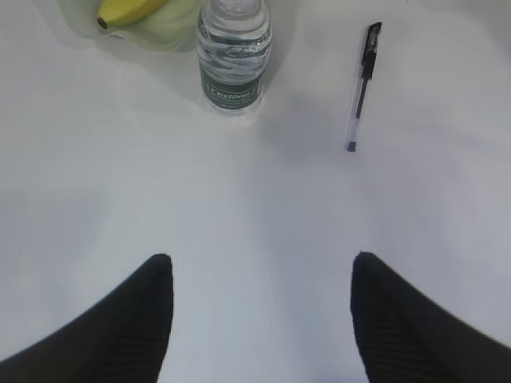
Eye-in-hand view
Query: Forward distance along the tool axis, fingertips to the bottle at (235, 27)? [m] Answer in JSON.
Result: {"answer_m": 0.188}
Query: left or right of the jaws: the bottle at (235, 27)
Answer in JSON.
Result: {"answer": "left"}
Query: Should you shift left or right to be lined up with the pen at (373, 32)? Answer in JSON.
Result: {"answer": "right"}
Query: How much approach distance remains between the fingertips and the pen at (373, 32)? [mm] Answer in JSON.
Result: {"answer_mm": 355}
